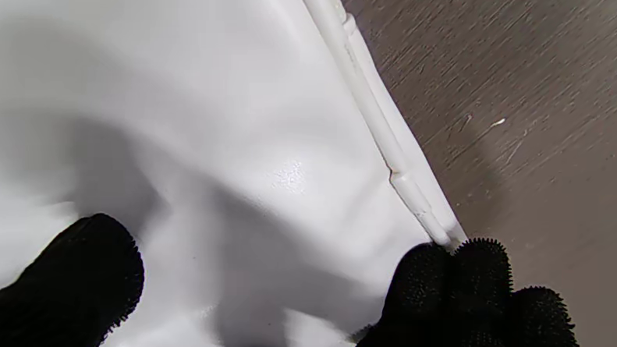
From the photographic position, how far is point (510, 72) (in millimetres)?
139

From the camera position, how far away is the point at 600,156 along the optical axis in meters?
0.16

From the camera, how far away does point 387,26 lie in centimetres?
12.9

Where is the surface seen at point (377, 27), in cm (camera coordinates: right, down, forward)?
(2.1, -4.3, 12.9)

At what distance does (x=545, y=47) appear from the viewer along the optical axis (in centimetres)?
13.4

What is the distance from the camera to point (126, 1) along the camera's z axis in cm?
8.2

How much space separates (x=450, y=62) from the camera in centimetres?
13.6

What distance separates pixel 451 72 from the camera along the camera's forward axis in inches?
5.44

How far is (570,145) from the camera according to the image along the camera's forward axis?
0.508 ft

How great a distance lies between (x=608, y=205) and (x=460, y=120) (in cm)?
8.1

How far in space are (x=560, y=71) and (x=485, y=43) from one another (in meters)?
0.03

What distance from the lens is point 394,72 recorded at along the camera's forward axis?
0.14 meters

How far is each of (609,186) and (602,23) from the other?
0.229ft

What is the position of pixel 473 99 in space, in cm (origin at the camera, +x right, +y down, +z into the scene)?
(5.5, -2.5, 14.4)

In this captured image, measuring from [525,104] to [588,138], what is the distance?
0.101ft

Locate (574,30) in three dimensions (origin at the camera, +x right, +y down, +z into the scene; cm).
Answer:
(8.1, -4.3, 13.0)
